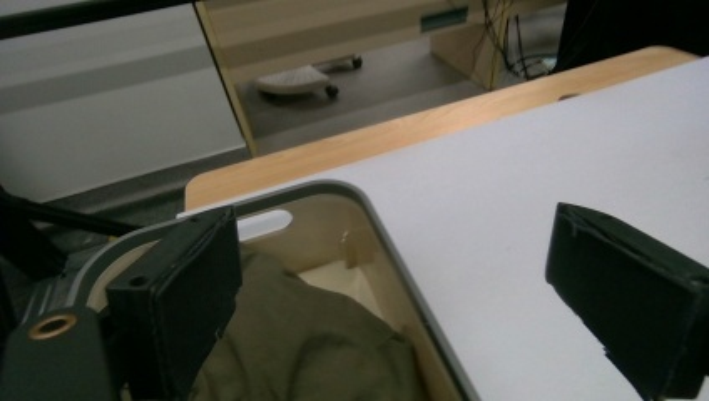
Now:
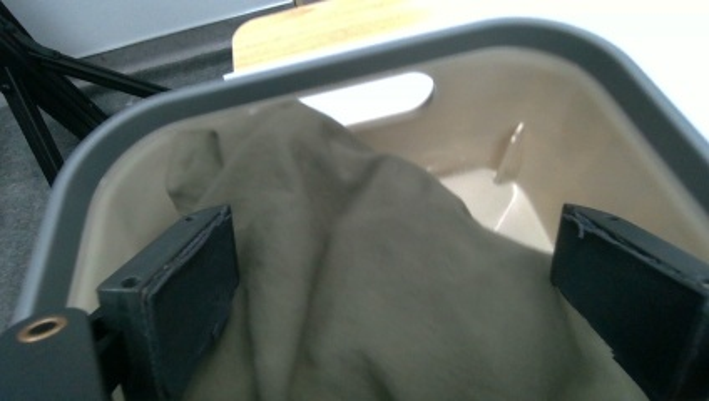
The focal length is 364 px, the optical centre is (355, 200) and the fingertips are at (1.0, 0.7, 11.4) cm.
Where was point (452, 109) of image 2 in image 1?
[305, 226]
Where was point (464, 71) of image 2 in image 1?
[305, 207]
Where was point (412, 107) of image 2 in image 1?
[282, 227]
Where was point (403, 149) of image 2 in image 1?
[283, 252]
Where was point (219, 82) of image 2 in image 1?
[175, 219]
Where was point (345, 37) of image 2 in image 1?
[264, 183]
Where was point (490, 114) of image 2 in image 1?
[328, 228]
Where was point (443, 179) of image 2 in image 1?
[310, 270]
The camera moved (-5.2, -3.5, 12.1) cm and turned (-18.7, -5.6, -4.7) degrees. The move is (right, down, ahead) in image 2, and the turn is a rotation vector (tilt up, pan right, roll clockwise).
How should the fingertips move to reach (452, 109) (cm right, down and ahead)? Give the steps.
Match in image 1: (305, 226)
Lens distortion: small
Without the rotation = (305, 226) rotated by (18.7, 5.6, 4.7) degrees = (343, 103)
Shift in x = 343 - 452 = -109 px
Pixels from centre = 343 - 355 = -12 px
Depth = (focal length × move right - pixels from centre × move ahead) / shift = (364 × (-5.2) - (-12) × 12.1) / (-109) = (-1892.8 - (-145.2)) / (-109) = -1747.6 / (-109) = 16.0 cm
Right of the camera = (x - centre x) × depth / focal length = (452 - 355) × 16.0 / 364 = 4.3 cm
Down from the camera = (y - centre y) × depth / focal length = (109 - 200) × 16.0 / 364 = -4.0 cm
Offset = (right, down, depth) - fingertips = (4.3, -4.0, 16.0) - (1.0, 0.7, 11.4) = (3.3, -4.7, 4.6) cm
Is that point where the fingertips would close? no
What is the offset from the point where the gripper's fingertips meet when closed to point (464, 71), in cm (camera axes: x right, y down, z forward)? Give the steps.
Match in image 1: (305, 207)
Lens distortion: small
Without the rotation = (305, 207) rotated by (18.7, 5.6, 4.7) degrees = (344, 82)
Shift in x = 344 - 464 = -120 px
Pixels from centre = 344 - 355 = -11 px
Depth = (focal length × move right - pixels from centre × move ahead) / shift = (364 × (-5.2) - (-11) × 12.1) / (-120) = (-1892.8 - (-133.1)) / (-120) = -1759.7 / (-120) = 14.7 cm
Right of the camera = (x - centre x) × depth / focal length = (464 - 355) × 14.7 / 364 = 4.4 cm
Down from the camera = (y - centre y) × depth / focal length = (71 - 200) × 14.7 / 364 = -5.2 cm
Offset = (right, down, depth) - fingertips = (4.4, -5.2, 14.7) - (1.0, 0.7, 11.4) = (3.4, -5.9, 3.3) cm
Is that point where the fingertips would close? no
